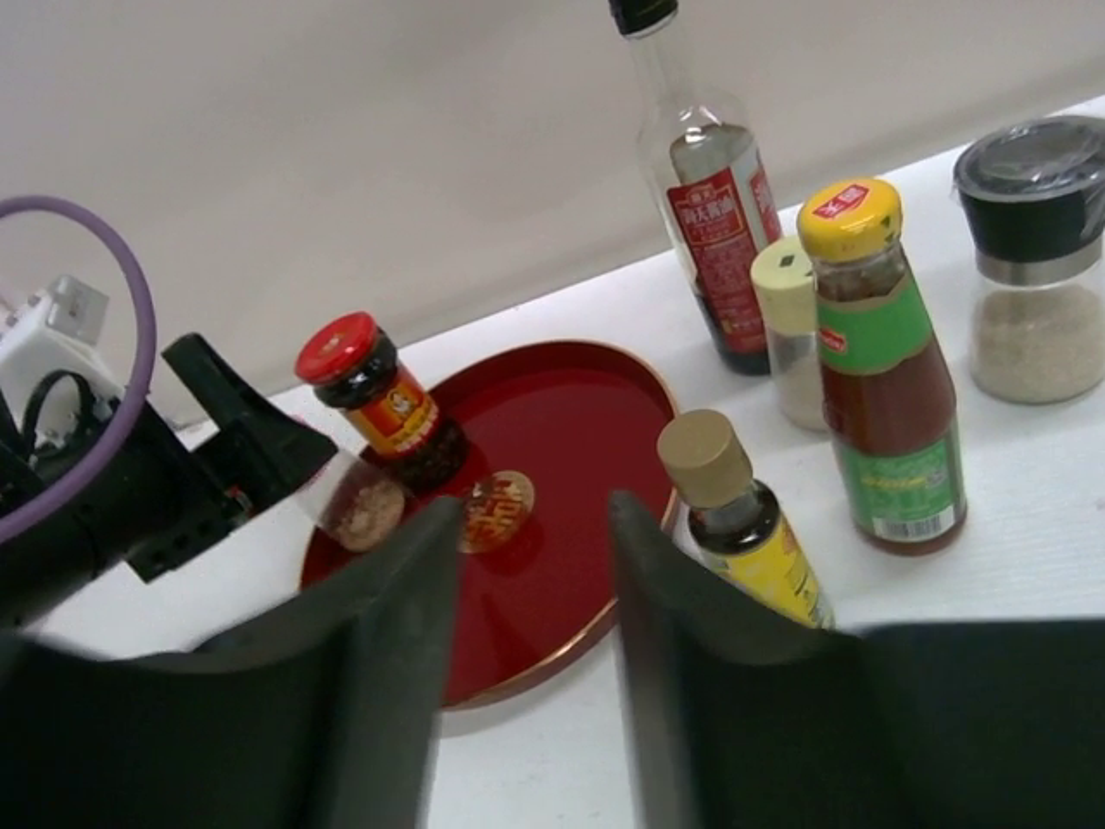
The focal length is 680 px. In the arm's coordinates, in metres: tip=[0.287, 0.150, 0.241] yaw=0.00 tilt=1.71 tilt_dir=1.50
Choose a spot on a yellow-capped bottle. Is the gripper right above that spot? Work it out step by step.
Yellow-capped bottle: pixel (872, 363)
Going straight down, the gripper lands at: (792, 827)
Gap right in the picture ≈ 0.094 m
Gap up in the picture ≈ 0.105 m
Picture right, in the arm's axes = (cos(yaw), sin(yaw)) = (cos(0.00), sin(0.00)) = (1.000, 0.000)
Picture up, in the arm's axes = (-sin(yaw), cos(yaw)) = (0.000, 1.000)
Move = gap right · picture right + gap up · picture up = 0.094 · (1.000, 0.000) + 0.105 · (0.000, 1.000) = (0.094, 0.105) m
New position = tip + move = (0.287, 0.150) + (0.094, 0.105) = (0.381, 0.255) m
Distance to move = √(0.094² + 0.105²) = 0.141 m
Lined up (within 0.02 m)? 0.141 ≥ 0.02, so no
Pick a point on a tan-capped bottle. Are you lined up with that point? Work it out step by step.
Tan-capped bottle: pixel (734, 493)
Going straight down, the gripper lands at: (792, 827)
Gap right in the picture ≈ 0.031 m (measured in the arm's xy plane; from this camera angle, the point appears left of the landing spot)
Gap up in the picture ≈ 0.067 m
Picture right, in the arm's axes = (cos(yaw), sin(yaw)) = (cos(0.00), sin(0.00)) = (1.000, 0.000)
Picture up, in the arm's axes = (-sin(yaw), cos(yaw)) = (0.000, 1.000)
Move = gap right · picture right + gap up · picture up = 0.031 · (1.000, 0.000) + 0.067 · (0.000, 1.000) = (0.031, 0.067) m
New position = tip + move = (0.287, 0.150) + (0.031, 0.067) = (0.318, 0.217) m
Distance to move = √(0.031² + 0.067²) = 0.074 m
Lined up (within 0.02 m)? 0.074 ≥ 0.02, so no
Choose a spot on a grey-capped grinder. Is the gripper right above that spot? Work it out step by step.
Grey-capped grinder: pixel (1036, 259)
Going straight down, the gripper lands at: (792, 827)
Gap right in the picture ≈ 0.183 m
Gap up in the picture ≈ 0.172 m
Picture right, in the arm's axes = (cos(yaw), sin(yaw)) = (cos(0.00), sin(0.00)) = (1.000, 0.000)
Picture up, in the arm's axes = (-sin(yaw), cos(yaw)) = (0.000, 1.000)
Move = gap right · picture right + gap up · picture up = 0.183 · (1.000, 0.000) + 0.172 · (0.000, 1.000) = (0.183, 0.172) m
New position = tip + move = (0.287, 0.150) + (0.183, 0.172) = (0.470, 0.322) m
Distance to move = √(0.183² + 0.172²) = 0.251 m
Lined up (within 0.02 m)? 0.251 ≥ 0.02, so no
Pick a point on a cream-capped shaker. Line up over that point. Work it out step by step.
Cream-capped shaker: pixel (791, 329)
Going straight down, the gripper lands at: (792, 827)
Gap right in the picture ≈ 0.077 m
Gap up in the picture ≈ 0.204 m
Picture right, in the arm's axes = (cos(yaw), sin(yaw)) = (cos(0.00), sin(0.00)) = (1.000, 0.000)
Picture up, in the arm's axes = (-sin(yaw), cos(yaw)) = (0.000, 1.000)
Move = gap right · picture right + gap up · picture up = 0.077 · (1.000, 0.000) + 0.204 · (0.000, 1.000) = (0.077, 0.204) m
New position = tip + move = (0.287, 0.150) + (0.077, 0.204) = (0.364, 0.354) m
Distance to move = √(0.077² + 0.204²) = 0.218 m
Lined up before moving (within 0.02 m)? 0.218 ≥ 0.02, so no
